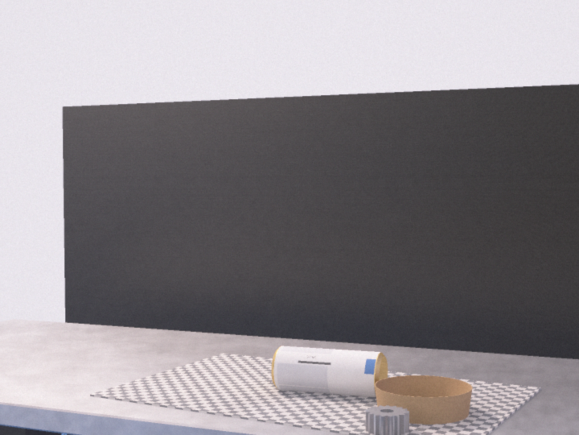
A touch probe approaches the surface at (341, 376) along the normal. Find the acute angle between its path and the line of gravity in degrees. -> 89
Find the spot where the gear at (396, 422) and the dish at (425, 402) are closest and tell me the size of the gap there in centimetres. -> 1.1
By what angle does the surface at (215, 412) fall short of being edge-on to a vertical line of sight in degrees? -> 84
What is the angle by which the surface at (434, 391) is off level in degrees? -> 82
